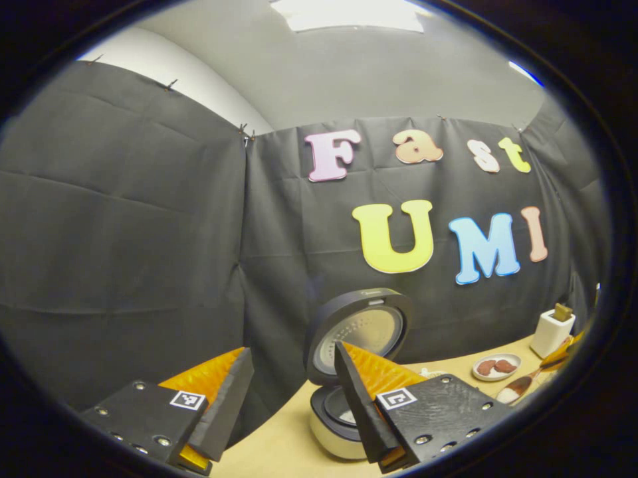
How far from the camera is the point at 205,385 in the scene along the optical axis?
0.078 meters

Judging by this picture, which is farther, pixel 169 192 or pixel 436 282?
pixel 436 282

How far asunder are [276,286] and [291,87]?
2703 mm

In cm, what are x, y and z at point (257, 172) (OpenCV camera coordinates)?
(-32.7, -41.1, 106.7)

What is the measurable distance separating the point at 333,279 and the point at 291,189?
1.740ft

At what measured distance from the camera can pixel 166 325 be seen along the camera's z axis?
0.504 metres

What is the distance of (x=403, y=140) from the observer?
1002 mm

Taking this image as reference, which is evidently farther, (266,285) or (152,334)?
(266,285)

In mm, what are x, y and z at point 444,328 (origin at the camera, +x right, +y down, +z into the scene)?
(548, 421, 712)

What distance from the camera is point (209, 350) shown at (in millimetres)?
623

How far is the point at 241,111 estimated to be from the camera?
81.60 inches

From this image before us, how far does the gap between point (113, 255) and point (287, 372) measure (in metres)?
0.909

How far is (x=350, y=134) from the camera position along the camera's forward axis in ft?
3.488

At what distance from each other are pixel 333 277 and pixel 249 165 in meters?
0.829

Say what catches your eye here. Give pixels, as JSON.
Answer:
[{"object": "rice cooker", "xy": [335, 421]}]

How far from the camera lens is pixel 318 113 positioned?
2.605 metres

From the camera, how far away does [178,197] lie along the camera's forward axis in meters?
0.668
